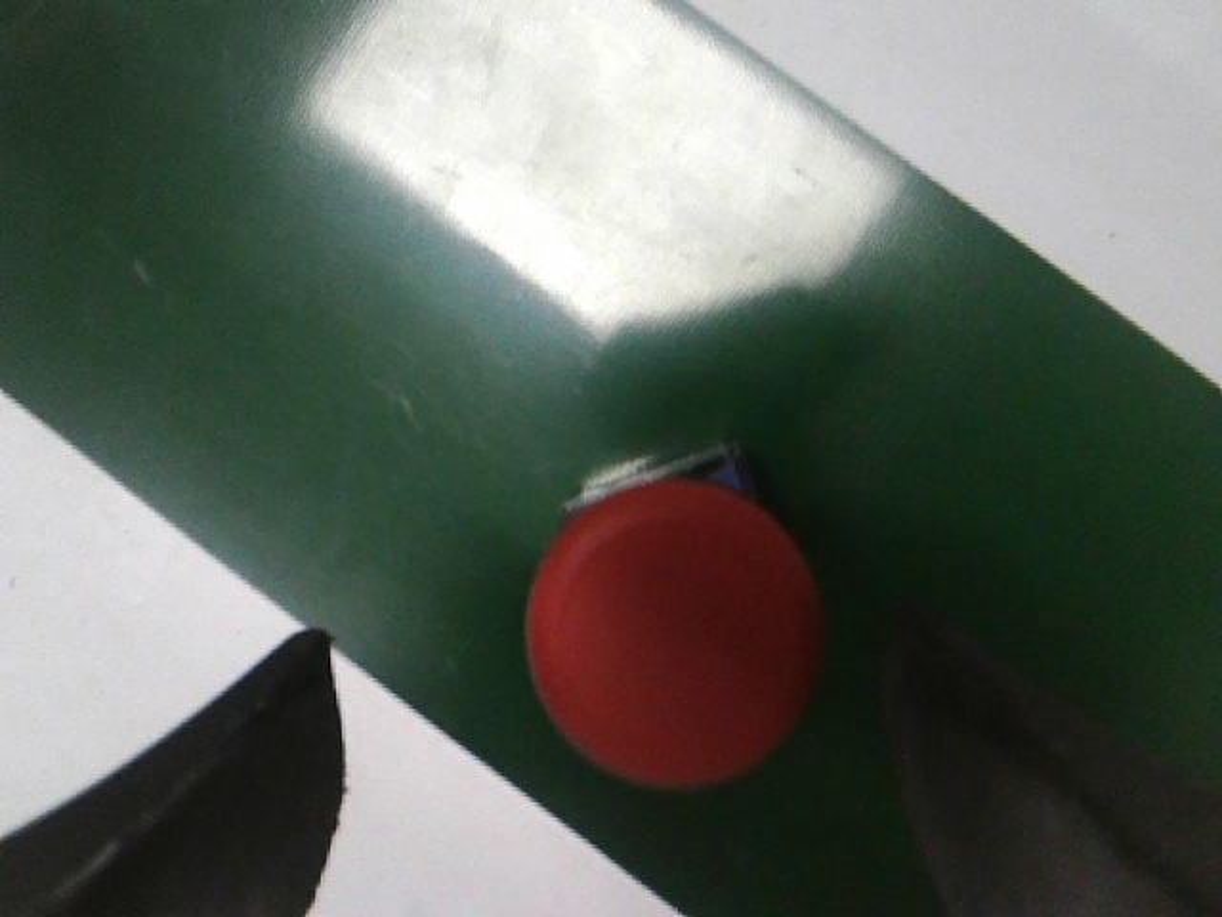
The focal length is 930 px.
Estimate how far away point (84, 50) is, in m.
0.19
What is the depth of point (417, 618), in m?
0.20
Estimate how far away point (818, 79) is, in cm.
24.8
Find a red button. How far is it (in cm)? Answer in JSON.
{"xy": [676, 621], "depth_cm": 13.2}
